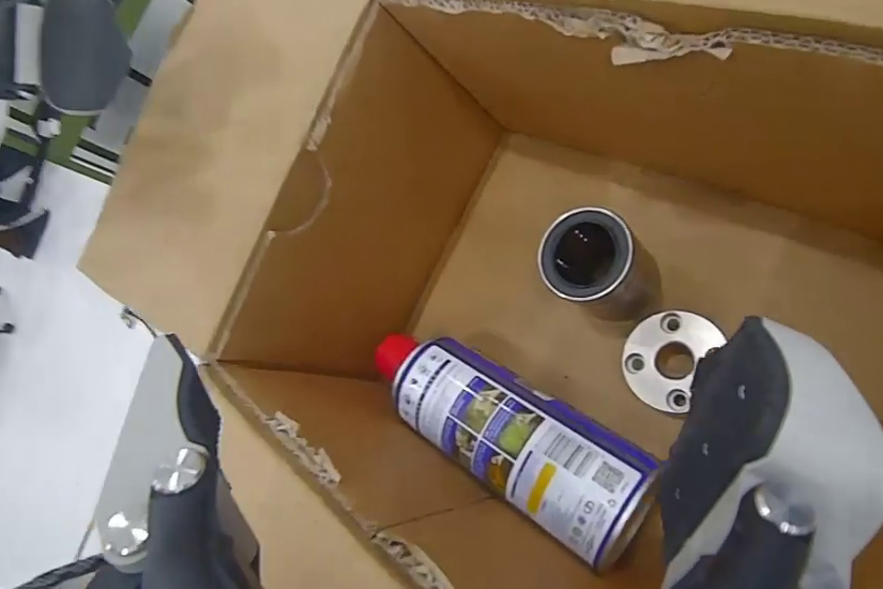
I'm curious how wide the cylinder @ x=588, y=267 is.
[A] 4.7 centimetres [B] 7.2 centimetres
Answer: [A]
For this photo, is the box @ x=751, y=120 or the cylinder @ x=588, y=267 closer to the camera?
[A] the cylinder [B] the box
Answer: [B]
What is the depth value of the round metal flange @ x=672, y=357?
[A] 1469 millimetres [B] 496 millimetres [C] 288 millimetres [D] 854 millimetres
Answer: [C]
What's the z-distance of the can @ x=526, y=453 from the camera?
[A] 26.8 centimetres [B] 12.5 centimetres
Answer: [A]
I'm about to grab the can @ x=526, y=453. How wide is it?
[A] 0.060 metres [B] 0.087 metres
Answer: [A]
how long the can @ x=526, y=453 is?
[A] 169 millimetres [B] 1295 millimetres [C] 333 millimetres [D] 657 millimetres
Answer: [A]
